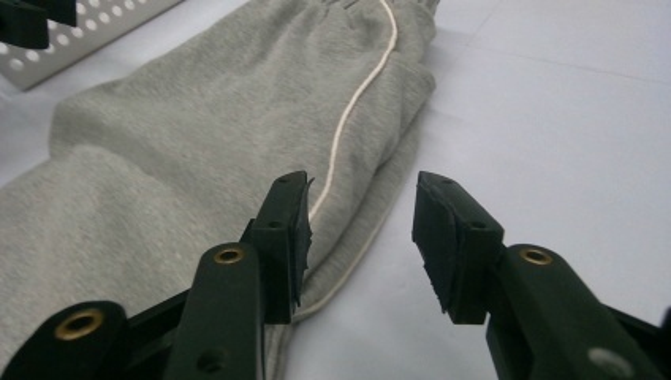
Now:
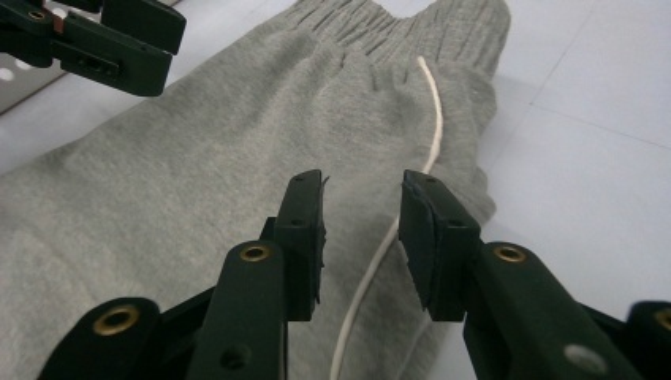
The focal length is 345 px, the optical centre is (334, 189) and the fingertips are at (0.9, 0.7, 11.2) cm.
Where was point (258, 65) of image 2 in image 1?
[265, 18]
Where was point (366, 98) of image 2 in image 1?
[345, 30]
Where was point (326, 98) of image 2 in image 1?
[316, 36]
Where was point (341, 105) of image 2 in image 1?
[326, 38]
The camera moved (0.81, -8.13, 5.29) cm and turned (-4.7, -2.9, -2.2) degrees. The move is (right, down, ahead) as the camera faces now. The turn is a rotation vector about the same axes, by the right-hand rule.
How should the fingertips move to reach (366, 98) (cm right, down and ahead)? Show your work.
Match in image 1: (345, 30)
Lens distortion: small
Without the rotation = (345, 30) rotated by (4.7, 2.9, 2.2) degrees = (370, -5)
Parallax in y = -5 − 98 = -103 px
Pixels from centre = -5 − 189 = -194 px
Depth = (focal length × move down − pixels from centre × move ahead) ÷ parallax = (345 × (-8.13) − (-194) × 5.29) ÷ (-103) = (-2804.85 − (-1026.26)) ÷ (-103) = -1778.59 ÷ (-103) = 17.3 cm
Right of the camera = (x − centre x) × depth ÷ focal length = (366 − 334) × 17.3 ÷ 345 = 1.6 cm
Down from the camera = (y − centre y) × depth ÷ focal length = (98 − 189) × 17.3 ÷ 345 = -4.6 cm
From the fingertips = (right, down, depth) − fingertips = (1.6, -4.6, 17.3) − (0.9, 0.7, 11.2) = (0.7, -5.3, 6.1) cm
Would the fingertips close on that exact spot? no
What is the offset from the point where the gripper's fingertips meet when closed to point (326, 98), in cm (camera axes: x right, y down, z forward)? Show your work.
Match in image 1: (316, 36)
Lens distortion: small
Without the rotation = (316, 36) rotated by (4.7, 2.9, 2.2) degrees = (340, 1)
Parallax in y = 1 − 98 = -97 px
Pixels from centre = 1 − 189 = -188 px
Depth = (focal length × move down − pixels from centre × move ahead) ÷ parallax = (345 × (-8.13) − (-188) × 5.29) ÷ (-97) = (-2804.85 − (-994.52)) ÷ (-97) = -1810.33 ÷ (-97) = 18.7 cm
Right of the camera = (x − centre x) × depth ÷ focal length = (326 − 334) × 18.7 ÷ 345 = -0.4 cm
Down from the camera = (y − centre y) × depth ÷ focal length = (98 − 189) × 18.7 ÷ 345 = -4.9 cm
From the fingertips = (right, down, depth) − fingertips = (-0.4, -4.9, 18.7) − (0.9, 0.7, 11.2) = (-1.3, -5.6, 7.5) cm
Would the fingertips close on that exact spot? no
